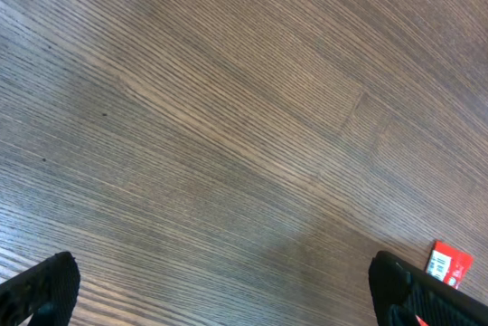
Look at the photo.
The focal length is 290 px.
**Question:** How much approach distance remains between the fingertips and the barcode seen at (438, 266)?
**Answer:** Roughly 14.9 centimetres.

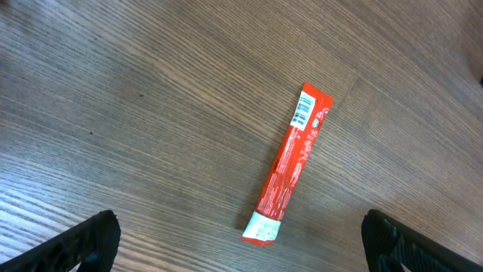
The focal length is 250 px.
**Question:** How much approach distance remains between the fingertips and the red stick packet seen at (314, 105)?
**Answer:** Roughly 14.8 centimetres.

